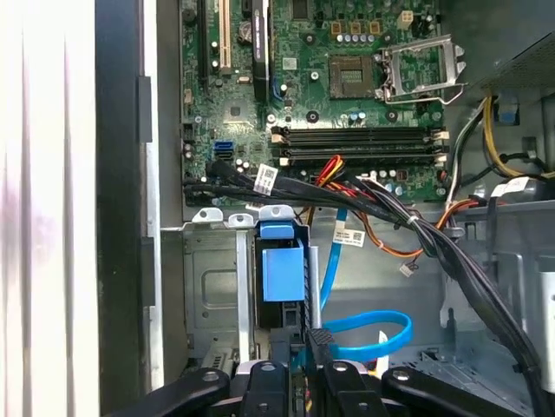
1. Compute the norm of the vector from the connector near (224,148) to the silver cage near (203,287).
13.0 cm
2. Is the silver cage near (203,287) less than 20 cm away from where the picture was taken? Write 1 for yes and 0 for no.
0
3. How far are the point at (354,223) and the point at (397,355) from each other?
13.7 cm
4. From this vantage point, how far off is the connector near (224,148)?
30.8 cm
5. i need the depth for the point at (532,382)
19.6 cm
